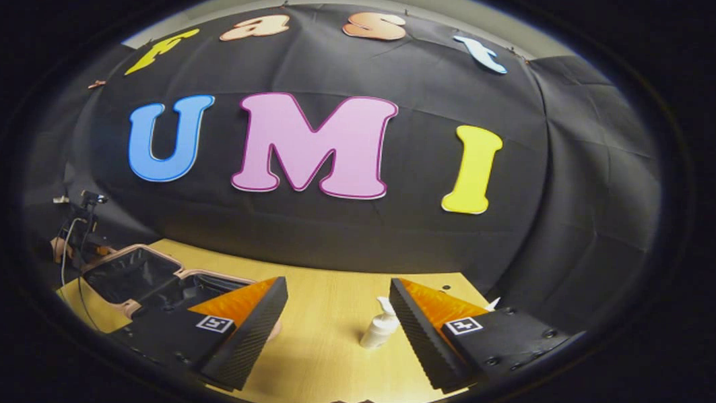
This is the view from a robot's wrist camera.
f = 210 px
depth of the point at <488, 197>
Looks like 20.6 inches.
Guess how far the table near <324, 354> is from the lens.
I'd say 10.4 inches.
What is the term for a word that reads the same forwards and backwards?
A word that reads the same forwards and backwards is called a palindrome.
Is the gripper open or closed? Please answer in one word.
Open
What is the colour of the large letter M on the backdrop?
The large letter M is light purple with a darker purple outline.
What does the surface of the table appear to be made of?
The surface of the table appears to be made of light-coloured wood.
